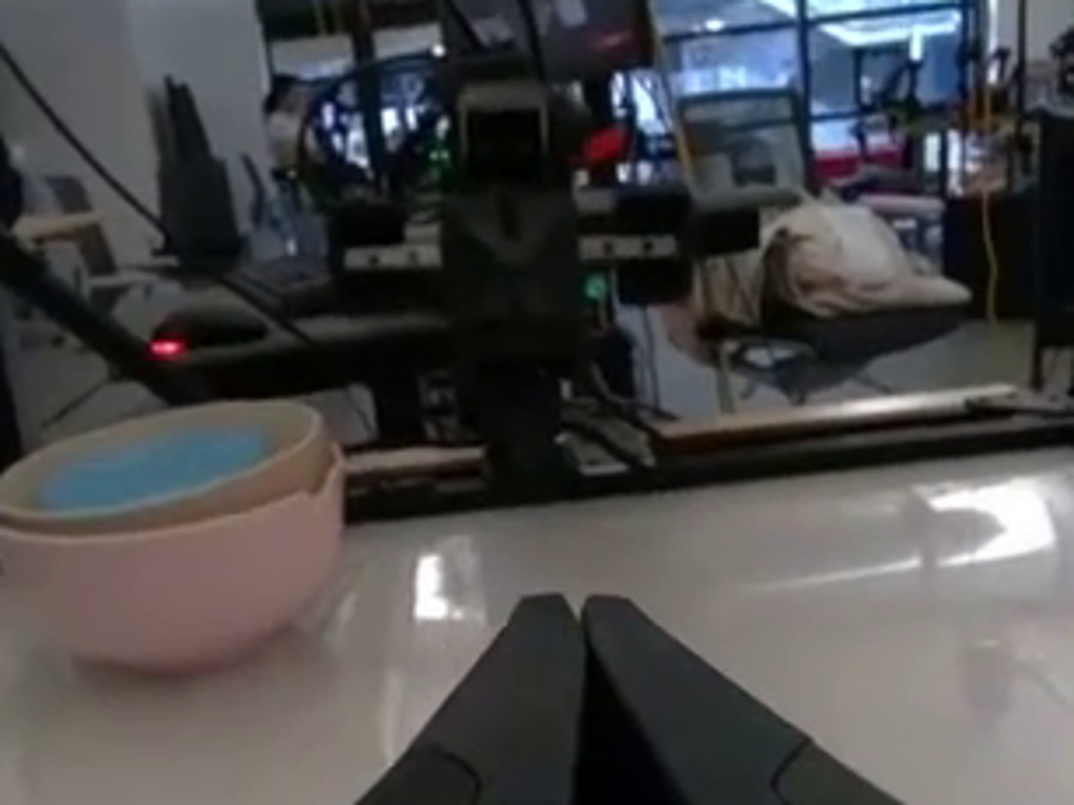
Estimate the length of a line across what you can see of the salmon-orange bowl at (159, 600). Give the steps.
True size ~ 15.8 cm
Opposite edges: (18, 600), (337, 559)
Size in the image = sqrt((337 - 18)**2 + (600 - 559)**2) = 322 px
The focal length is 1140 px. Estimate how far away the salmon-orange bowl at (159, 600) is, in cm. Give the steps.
Distance from the camera = focal length * true size / size in the image = 1140 * 15.8 / 322 = 55.9 cm
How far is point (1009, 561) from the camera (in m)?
0.598
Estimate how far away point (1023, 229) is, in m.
3.237
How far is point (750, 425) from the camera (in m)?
0.841
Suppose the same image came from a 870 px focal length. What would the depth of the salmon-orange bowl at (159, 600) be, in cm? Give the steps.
Distance from the camera = focal length * true size / size in the image = 870 * 15.8 / 322 = 42.7 cm
